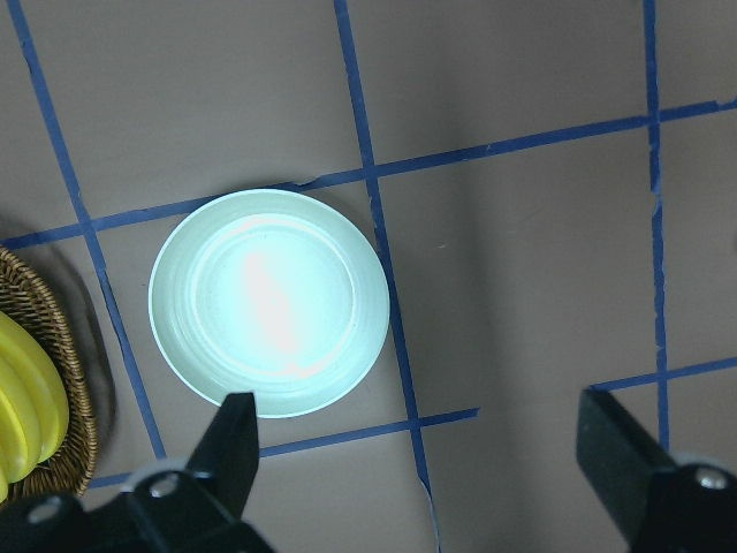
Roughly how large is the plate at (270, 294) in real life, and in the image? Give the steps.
Real size ≈ 19.7 cm
Edges: (149, 304), (388, 304)
Size in the image = 388 - 149 = 239 px
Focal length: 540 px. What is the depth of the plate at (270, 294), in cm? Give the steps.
Distance = focal length * real size / size in the image = 540 * 19.7 / 239 = 44.5 cm
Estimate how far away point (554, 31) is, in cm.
42.3
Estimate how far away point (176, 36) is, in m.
0.409
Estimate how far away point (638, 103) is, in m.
0.441
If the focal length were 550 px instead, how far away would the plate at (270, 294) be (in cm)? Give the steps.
Distance = focal length * real size / size in the image = 550 * 19.7 / 239 = 45.3 cm
